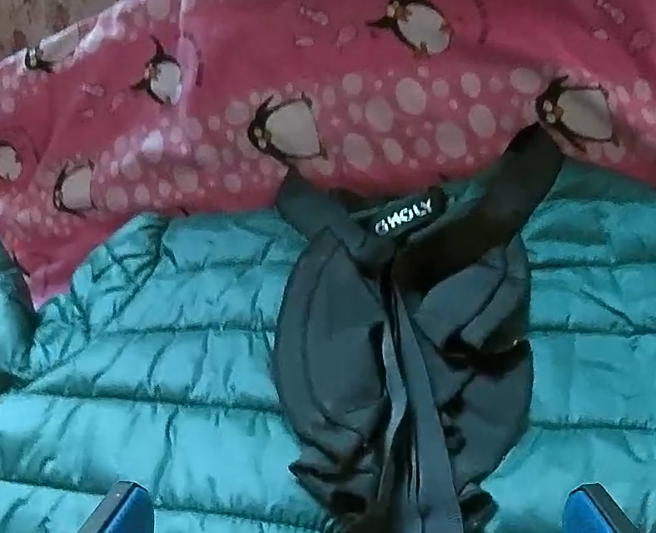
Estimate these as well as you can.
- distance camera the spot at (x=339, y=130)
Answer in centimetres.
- 33.2 cm from the camera.
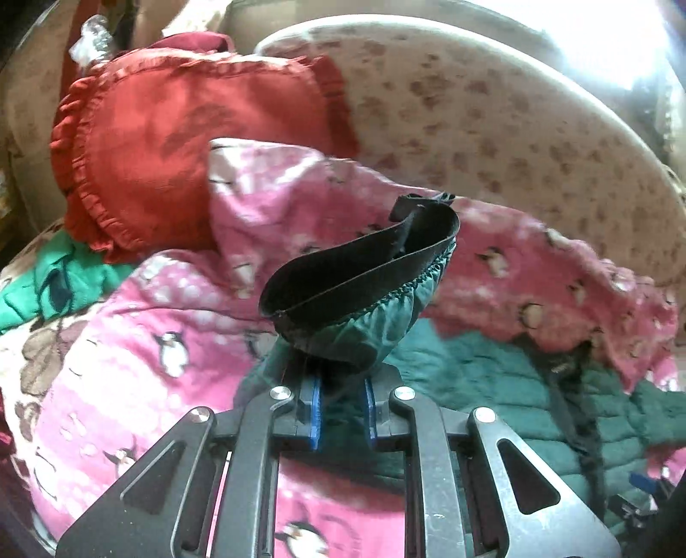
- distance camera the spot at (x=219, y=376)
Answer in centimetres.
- 25.6 cm from the camera.
